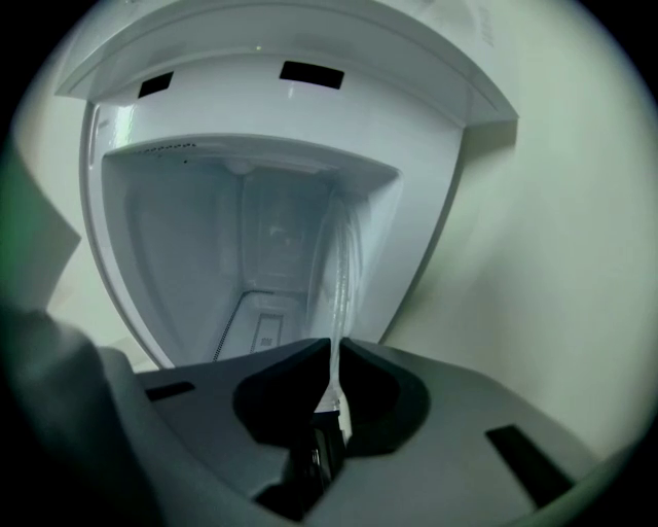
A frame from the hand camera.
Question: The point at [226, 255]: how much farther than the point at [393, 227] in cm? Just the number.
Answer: 19.8

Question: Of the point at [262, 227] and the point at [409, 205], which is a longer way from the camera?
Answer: point at [262, 227]

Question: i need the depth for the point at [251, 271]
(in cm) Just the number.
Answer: 35.6

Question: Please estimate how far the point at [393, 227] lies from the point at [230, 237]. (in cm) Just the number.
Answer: 31.1

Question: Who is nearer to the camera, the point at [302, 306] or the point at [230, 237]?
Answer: point at [230, 237]

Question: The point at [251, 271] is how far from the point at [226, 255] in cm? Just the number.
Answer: 9.2

